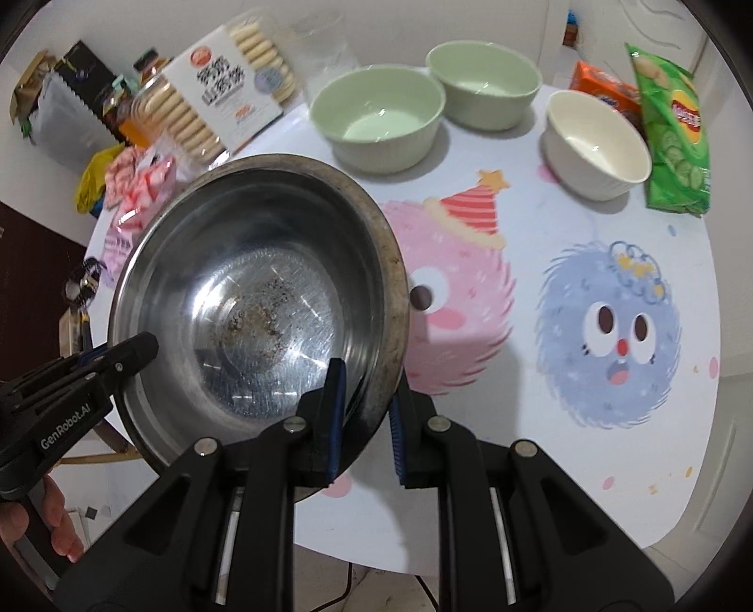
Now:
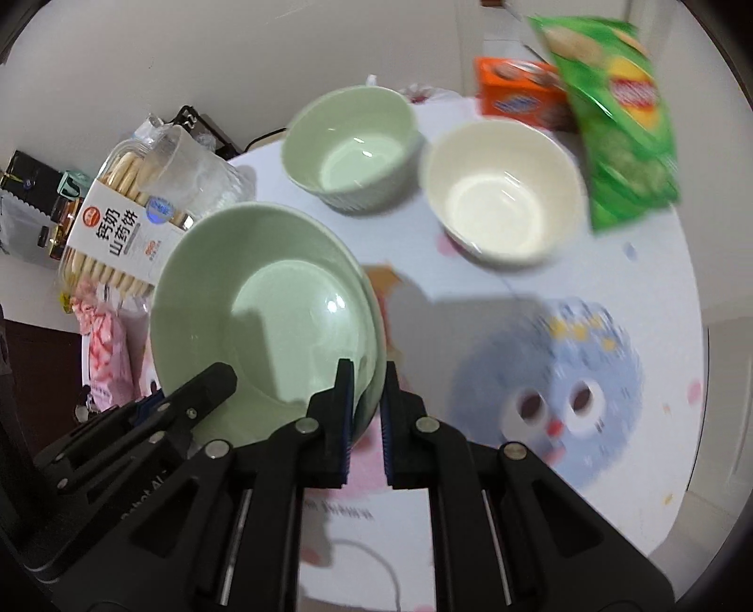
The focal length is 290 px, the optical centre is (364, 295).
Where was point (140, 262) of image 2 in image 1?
[225, 121]
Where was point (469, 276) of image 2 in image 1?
[562, 199]
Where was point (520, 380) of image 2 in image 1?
[599, 292]
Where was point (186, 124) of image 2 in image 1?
hidden
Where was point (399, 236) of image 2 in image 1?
[507, 155]
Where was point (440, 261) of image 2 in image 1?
[539, 182]
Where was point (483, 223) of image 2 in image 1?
hidden
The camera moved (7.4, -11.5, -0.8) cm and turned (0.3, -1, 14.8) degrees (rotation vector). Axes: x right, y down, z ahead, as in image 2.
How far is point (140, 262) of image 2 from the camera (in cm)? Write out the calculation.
Same point in image 1: (225, 121)
Lens distortion: too large to triangulate
Estimated depth ~ 28.0 cm
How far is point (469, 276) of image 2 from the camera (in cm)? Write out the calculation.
Same point in image 1: (562, 199)
Lens distortion: too large to triangulate
Estimated depth ~ 21.5 cm
